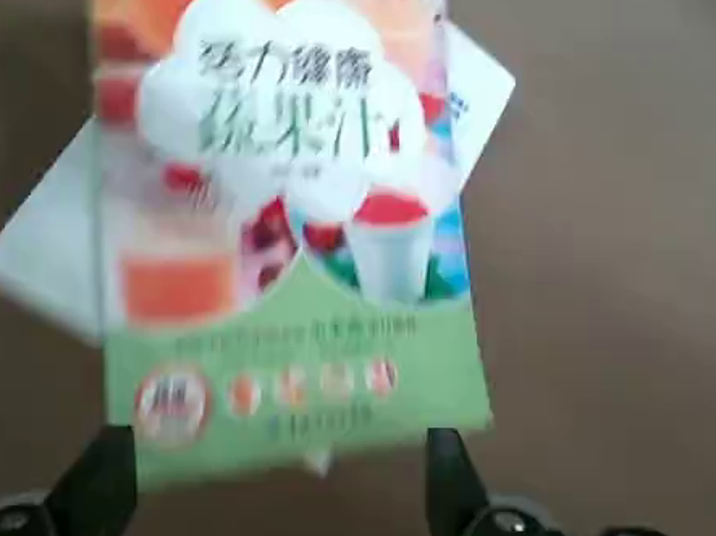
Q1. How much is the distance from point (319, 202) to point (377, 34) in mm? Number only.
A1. 94

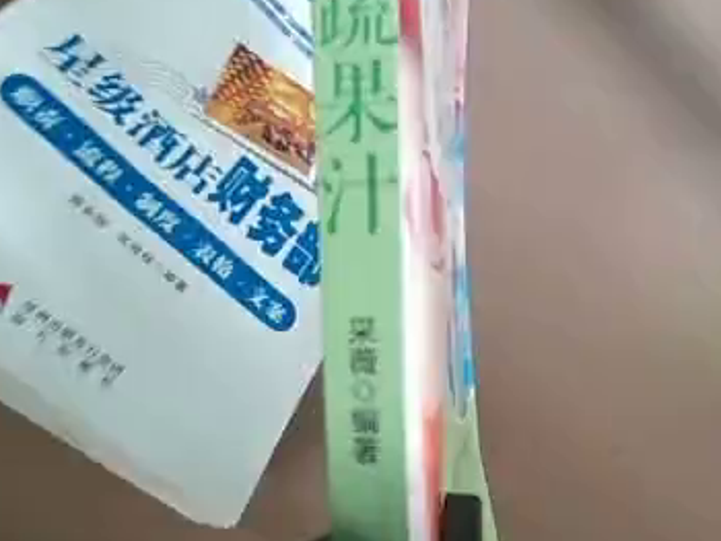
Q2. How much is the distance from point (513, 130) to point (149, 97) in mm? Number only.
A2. 278

